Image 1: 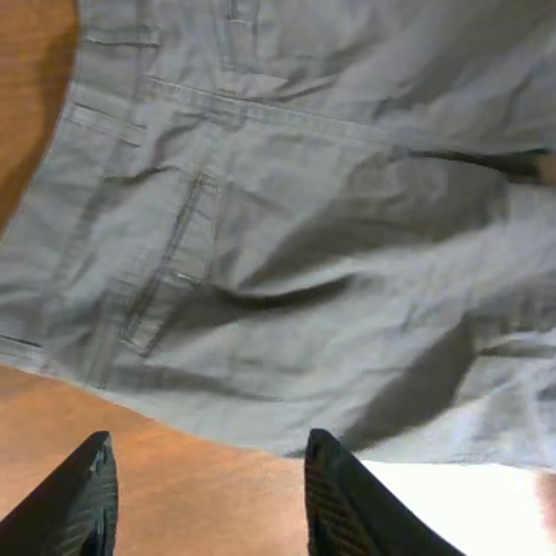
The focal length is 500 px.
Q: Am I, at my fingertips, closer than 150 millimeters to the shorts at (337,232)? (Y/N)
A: N
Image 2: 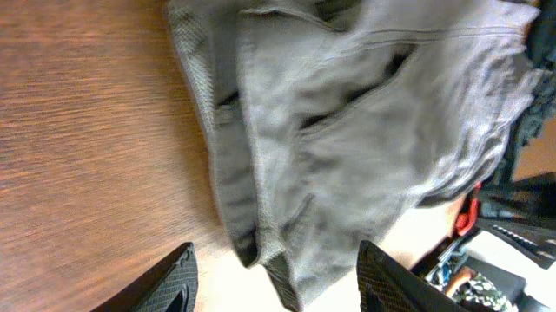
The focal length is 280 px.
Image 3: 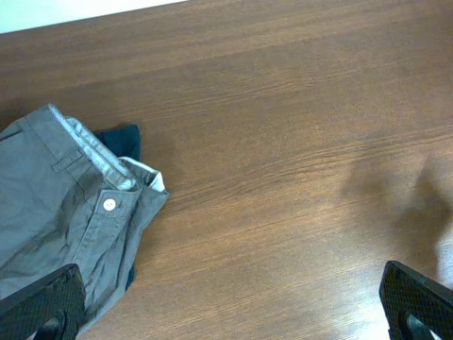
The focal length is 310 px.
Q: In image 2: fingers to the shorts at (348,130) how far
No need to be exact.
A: about 162 millimeters
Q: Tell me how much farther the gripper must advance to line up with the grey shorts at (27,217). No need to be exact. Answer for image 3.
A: about 269 millimeters
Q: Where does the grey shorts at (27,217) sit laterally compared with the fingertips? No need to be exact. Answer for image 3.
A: left by 280 millimeters
